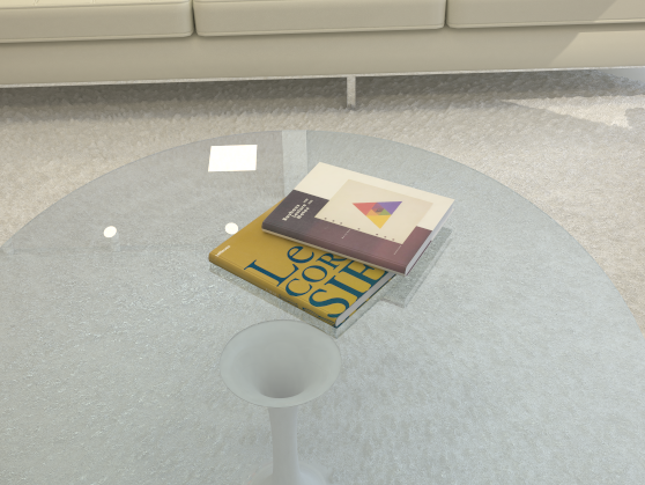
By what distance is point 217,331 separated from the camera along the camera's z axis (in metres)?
1.94

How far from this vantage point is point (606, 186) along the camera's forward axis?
2.98m

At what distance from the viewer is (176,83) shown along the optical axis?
3.51m

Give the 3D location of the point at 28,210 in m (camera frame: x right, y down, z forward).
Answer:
(-0.85, -0.09, 2.93)

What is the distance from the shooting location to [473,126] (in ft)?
10.7

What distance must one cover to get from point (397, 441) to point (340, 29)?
170 centimetres

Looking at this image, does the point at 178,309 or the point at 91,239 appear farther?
the point at 91,239

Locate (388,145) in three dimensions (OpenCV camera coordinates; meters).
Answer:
(0.16, -0.23, 2.44)

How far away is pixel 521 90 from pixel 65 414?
2149 millimetres

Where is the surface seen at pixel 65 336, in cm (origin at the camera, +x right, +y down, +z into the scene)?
(-48, 17, 194)

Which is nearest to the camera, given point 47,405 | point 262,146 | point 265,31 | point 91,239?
point 47,405

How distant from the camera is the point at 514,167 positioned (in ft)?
10.1

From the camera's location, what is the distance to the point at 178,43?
315cm

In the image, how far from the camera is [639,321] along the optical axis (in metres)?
2.54

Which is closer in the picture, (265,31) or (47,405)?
(47,405)

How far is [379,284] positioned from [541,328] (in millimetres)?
315

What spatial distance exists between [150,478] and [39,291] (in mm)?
540

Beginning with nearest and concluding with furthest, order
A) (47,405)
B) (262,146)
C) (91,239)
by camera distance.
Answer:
(47,405) < (91,239) < (262,146)

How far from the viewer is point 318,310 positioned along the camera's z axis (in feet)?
6.39

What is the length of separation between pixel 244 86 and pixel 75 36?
0.63 m

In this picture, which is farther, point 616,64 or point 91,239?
point 616,64

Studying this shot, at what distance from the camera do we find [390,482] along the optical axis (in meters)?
1.67

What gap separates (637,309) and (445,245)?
2.27ft
